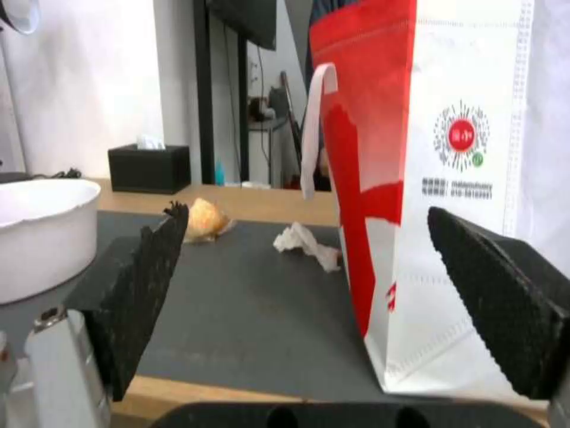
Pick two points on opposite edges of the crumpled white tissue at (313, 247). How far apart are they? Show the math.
Actual span ≈ 12.1 cm
Edge pixels: (280, 233), (338, 258)
Span in the image = √((338 - 280)² + (258 - 233)²) = 63 px
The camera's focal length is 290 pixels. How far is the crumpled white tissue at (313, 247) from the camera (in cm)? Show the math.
Depth = focal length · actual span / span in the image = 290 · 12.1 / 63 = 55.7 cm
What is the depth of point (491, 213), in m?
0.250
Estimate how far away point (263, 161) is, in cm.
197.0
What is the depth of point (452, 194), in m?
0.254
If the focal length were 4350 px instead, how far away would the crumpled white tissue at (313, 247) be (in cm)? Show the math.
Depth = focal length · actual span / span in the image = 4350 · 12.1 / 63 = 835.5 cm
